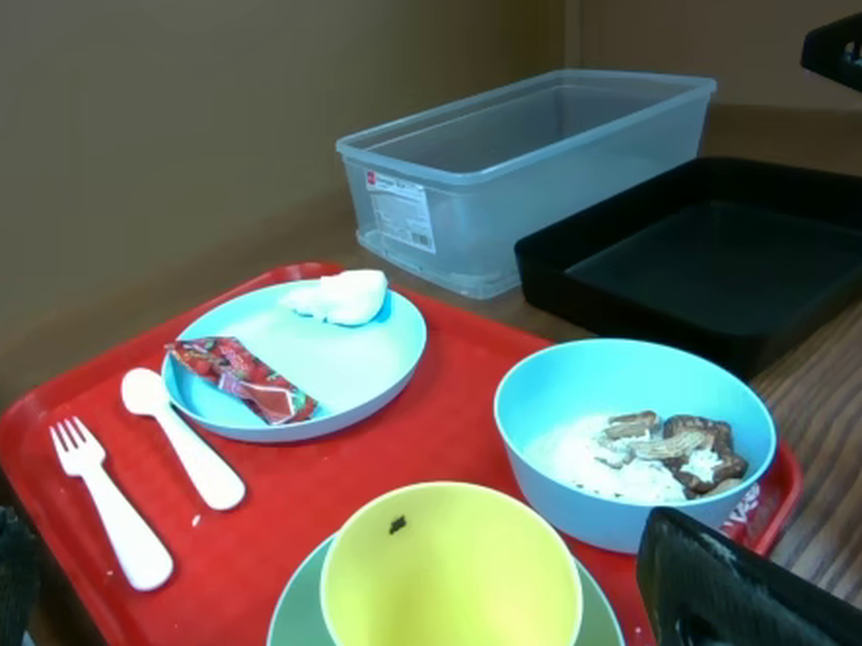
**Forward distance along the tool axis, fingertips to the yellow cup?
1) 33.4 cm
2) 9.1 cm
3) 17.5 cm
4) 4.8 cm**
2

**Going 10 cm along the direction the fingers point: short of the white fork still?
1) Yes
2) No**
1

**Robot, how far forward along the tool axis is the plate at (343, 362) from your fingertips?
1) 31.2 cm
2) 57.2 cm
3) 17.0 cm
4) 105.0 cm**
1

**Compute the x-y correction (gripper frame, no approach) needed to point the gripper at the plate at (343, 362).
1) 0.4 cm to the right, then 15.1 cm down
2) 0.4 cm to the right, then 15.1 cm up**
1

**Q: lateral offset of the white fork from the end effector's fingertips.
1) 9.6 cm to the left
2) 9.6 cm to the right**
1

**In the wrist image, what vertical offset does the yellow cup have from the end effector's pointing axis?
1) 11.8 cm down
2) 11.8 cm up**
1

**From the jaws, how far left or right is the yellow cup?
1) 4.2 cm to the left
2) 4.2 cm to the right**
2

